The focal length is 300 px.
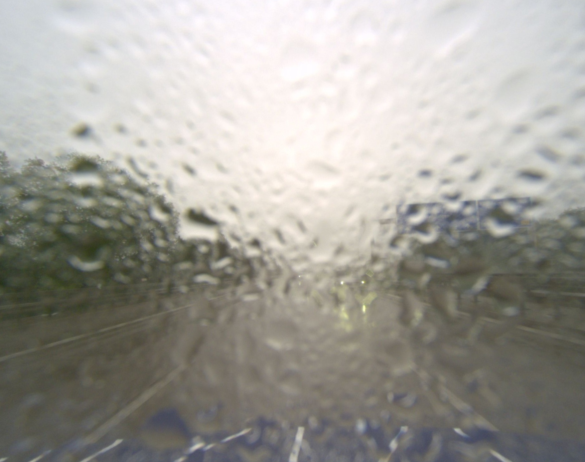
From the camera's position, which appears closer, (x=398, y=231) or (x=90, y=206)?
(x=90, y=206)

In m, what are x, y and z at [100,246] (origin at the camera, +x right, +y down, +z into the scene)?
(-19.11, 1.77, 31.14)

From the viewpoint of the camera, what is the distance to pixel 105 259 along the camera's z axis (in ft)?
103

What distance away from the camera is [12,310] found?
10219 mm

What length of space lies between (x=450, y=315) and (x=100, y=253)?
34732 mm

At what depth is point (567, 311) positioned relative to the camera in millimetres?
7095

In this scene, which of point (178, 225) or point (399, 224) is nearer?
point (399, 224)

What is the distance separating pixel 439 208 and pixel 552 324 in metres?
32.7

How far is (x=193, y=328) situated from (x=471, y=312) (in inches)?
380

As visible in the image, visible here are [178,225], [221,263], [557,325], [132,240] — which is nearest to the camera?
[557,325]

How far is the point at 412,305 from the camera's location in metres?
13.2

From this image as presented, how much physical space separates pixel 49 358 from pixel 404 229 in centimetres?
3681

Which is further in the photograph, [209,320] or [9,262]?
[9,262]

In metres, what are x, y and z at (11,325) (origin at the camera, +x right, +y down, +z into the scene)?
(-10.02, 3.45, 10.85)

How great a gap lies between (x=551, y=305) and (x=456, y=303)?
206 inches

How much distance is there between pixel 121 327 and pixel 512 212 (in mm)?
42887

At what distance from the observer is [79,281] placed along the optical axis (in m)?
30.6

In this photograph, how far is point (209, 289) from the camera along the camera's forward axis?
101 feet

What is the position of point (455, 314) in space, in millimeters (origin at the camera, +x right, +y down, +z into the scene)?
(5795, 2965, 10233)

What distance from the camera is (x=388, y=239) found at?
38.2 meters

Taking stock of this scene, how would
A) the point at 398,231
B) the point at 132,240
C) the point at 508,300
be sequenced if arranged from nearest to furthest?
the point at 508,300
the point at 398,231
the point at 132,240

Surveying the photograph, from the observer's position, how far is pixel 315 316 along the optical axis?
30.2 ft

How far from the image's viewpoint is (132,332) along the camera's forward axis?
9144 mm
